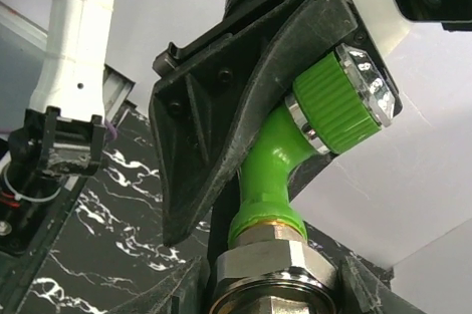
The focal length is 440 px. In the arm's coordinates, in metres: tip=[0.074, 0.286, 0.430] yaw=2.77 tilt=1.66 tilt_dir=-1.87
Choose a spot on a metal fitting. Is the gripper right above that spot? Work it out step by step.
Metal fitting: pixel (272, 310)
Spot straight below the gripper: (273, 266)
Offset right in the picture ~ -0.010 m
Offset up in the picture ~ -0.030 m
Picture right, in the arm's axes = (cos(yaw), sin(yaw)) = (cos(2.77), sin(2.77)) = (-0.932, 0.363)
Picture up, in the arm's axes = (-sin(yaw), cos(yaw)) = (-0.363, -0.932)
Move = offset right * picture right + offset up * picture up = -0.010 * (-0.932, 0.363) + (-0.030) * (-0.363, -0.932) = (0.020, 0.024) m
Target = tip + move = (0.074, 0.286) + (0.020, 0.024) = (0.094, 0.310) m
Length of the move = sqrt(0.020**2 + 0.024**2) = 0.031 m
Lined up (within 0.02 m)? 0.031 >= 0.02, so no
